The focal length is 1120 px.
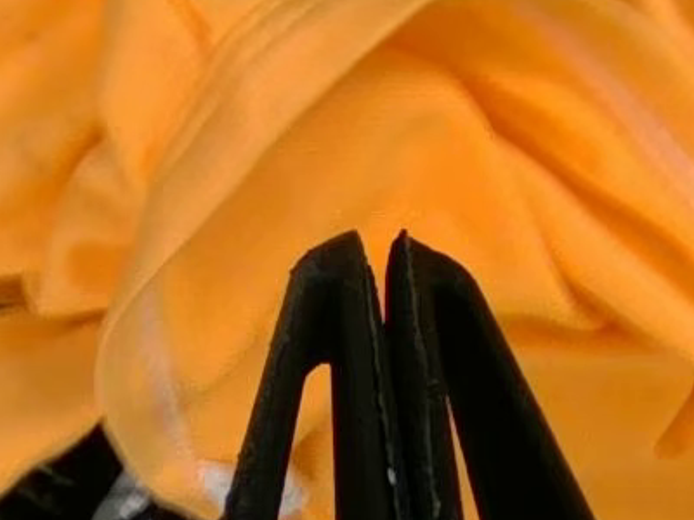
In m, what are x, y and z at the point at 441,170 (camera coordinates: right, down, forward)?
(0.012, -0.011, 0.146)

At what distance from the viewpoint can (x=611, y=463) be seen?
0.164 m

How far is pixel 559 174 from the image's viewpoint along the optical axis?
0.147 meters

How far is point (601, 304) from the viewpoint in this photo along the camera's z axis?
0.503 feet

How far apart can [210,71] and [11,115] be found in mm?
42

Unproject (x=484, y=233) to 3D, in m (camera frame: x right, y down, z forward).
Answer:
(0.018, -0.003, 0.148)

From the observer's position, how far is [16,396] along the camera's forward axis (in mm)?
190

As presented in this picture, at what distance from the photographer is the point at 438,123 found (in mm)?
143

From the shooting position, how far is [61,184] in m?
0.168

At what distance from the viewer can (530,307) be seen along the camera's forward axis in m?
0.151

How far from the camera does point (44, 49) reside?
164 millimetres

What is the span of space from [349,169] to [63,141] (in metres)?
0.046

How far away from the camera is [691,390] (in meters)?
0.159

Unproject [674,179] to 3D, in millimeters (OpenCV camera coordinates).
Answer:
(39, -10, 139)
